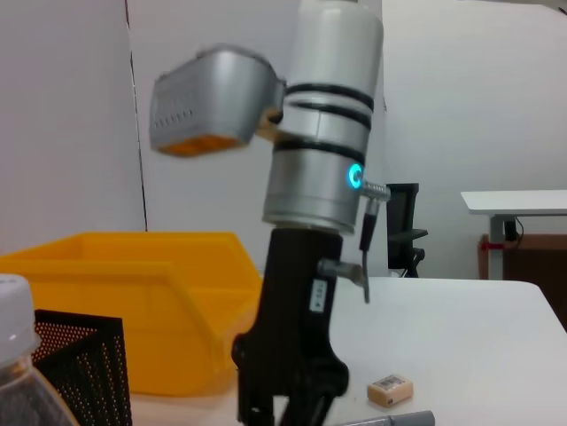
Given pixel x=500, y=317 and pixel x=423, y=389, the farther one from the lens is pixel x=500, y=317.
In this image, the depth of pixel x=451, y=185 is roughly two hundred seventy-two centimetres.
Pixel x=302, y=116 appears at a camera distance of thirty-two centimetres.
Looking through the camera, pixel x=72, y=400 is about thirty centimetres away.
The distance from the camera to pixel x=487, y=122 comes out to two hundred sixty-three centimetres.
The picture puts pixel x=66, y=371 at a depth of twenty-nine centimetres.
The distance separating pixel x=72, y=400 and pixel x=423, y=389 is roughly twenty-nine centimetres.
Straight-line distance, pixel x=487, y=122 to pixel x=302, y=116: two hundred fifty-five centimetres.
